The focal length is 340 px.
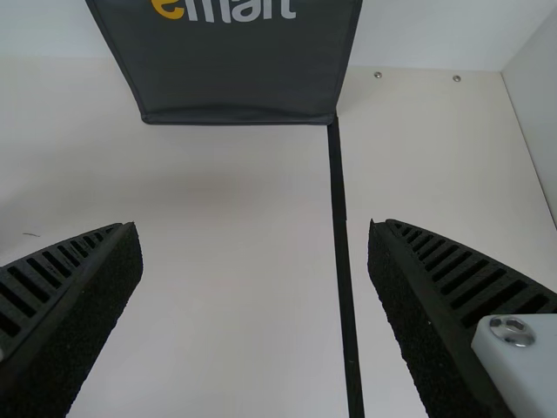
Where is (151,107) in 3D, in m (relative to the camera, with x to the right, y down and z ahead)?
(-0.188, -0.149, 0.502)

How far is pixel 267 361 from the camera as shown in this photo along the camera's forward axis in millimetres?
393

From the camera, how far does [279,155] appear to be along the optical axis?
511mm

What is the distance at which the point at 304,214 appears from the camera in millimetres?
473

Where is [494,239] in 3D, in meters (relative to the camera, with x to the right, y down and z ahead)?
(0.301, 0.042, 0.473)

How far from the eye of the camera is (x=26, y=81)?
21.59 inches

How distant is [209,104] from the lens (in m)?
0.487

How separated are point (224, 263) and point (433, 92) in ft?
1.481

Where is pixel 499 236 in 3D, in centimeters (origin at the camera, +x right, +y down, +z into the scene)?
(30.9, 3.9, 47.5)

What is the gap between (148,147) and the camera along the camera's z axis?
0.506 metres

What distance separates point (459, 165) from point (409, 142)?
3.23 inches

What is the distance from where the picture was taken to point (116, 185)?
0.478 metres

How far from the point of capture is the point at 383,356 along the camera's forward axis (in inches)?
15.83

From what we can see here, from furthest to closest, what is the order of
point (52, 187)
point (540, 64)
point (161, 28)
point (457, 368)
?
1. point (540, 64)
2. point (52, 187)
3. point (161, 28)
4. point (457, 368)

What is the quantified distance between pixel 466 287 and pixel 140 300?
16.09 inches

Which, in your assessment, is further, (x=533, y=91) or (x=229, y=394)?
(x=533, y=91)

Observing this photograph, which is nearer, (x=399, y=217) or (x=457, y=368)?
(x=457, y=368)

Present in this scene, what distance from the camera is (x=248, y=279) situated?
1.417 feet

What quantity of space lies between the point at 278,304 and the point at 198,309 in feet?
0.320

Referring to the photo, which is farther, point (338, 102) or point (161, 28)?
point (338, 102)

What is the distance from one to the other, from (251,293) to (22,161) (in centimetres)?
38.4

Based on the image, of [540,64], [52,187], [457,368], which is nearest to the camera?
[457,368]

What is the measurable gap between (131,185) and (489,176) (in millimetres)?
529
